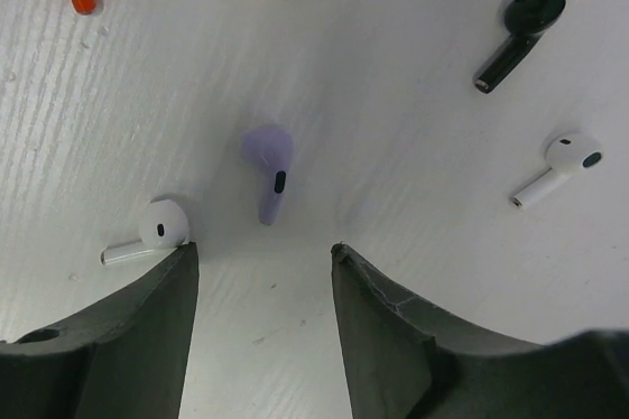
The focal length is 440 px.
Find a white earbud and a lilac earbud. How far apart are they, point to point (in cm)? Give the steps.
White earbud: at (575, 154), depth ≈ 14.6 cm
Lilac earbud: at (266, 148), depth ≈ 13.3 cm
Difference in the image plane ≈ 10.4 cm
Depth difference = 14.6 − 13.3 = 1.3 cm
Straight-line distance = √(difference in the image plane² + depth difference²) = √(10.4² + 1.3²) = 10.5 cm
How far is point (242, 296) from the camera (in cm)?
16.1
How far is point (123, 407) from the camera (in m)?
0.072
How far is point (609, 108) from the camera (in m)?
0.152
